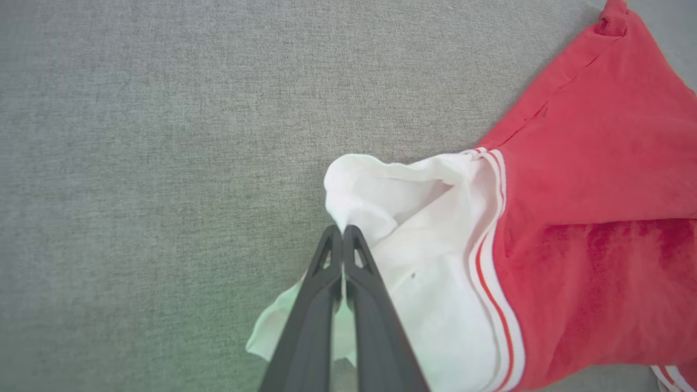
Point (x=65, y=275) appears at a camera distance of 10.1 cm.
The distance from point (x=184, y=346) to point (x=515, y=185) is 17.1 cm.
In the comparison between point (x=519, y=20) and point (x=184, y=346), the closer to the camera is point (x=184, y=346).
